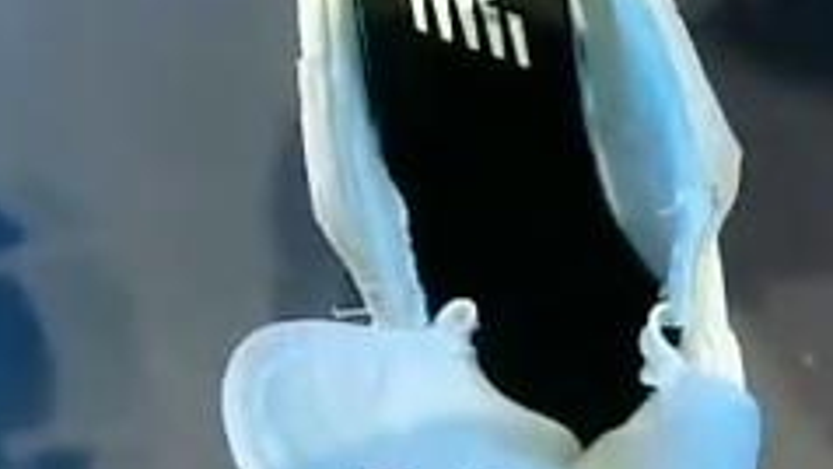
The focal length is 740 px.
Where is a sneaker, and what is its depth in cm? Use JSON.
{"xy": [481, 148], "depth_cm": 19.3}
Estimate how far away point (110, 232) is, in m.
0.243
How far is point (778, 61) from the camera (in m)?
0.227
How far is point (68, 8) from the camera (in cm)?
23.3
